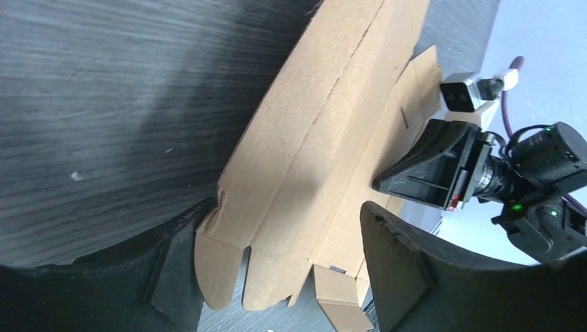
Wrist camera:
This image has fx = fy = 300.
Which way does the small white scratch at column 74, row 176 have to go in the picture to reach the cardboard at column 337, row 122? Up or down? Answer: up
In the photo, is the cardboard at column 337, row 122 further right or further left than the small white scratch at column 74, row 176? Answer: right
